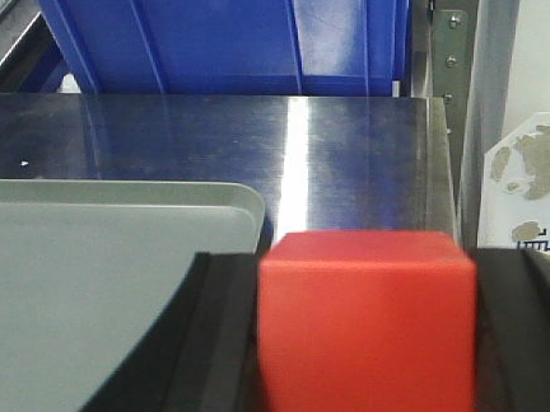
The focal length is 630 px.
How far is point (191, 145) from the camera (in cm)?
52.9
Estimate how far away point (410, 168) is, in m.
0.504
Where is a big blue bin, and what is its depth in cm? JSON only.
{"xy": [289, 4], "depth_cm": 53.7}
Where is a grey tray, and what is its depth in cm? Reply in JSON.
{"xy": [71, 267], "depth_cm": 42.1}
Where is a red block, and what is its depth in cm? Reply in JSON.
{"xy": [368, 309], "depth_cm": 9.3}
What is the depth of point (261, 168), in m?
0.505
